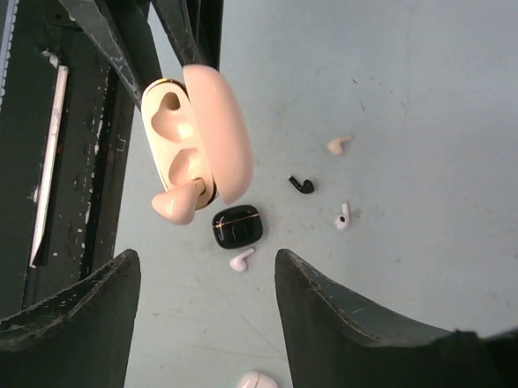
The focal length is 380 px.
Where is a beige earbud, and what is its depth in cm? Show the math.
Location: (175, 203)
Endpoints: (175, 188), (189, 222)
Size in pixels = sqrt((189 - 175)^2 + (222 - 188)^2) = 37 px
Actual size ≈ 1.4 cm
Depth = focal length * actual size / size in pixels = 380 * 1.4 / 37 = 14.4 cm
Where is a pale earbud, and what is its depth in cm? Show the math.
Location: (236, 262)
Endpoints: (233, 269), (254, 249)
Size in pixels = sqrt((254 - 233)^2 + (269 - 249)^2) = 29 px
Actual size ≈ 3.3 cm
Depth = focal length * actual size / size in pixels = 380 * 3.3 / 29 = 43.2 cm
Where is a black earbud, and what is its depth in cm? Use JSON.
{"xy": [304, 189], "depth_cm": 42.6}
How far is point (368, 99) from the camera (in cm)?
43.5
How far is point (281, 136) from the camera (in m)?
0.434
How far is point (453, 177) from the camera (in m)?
0.431
